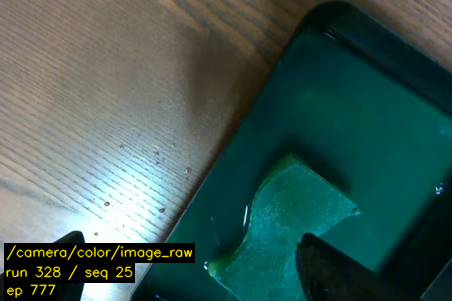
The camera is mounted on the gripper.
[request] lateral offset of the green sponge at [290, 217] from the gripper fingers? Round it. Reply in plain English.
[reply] It comes to 3 in to the right.
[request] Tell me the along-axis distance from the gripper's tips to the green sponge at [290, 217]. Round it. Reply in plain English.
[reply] 4 in along the approach axis.
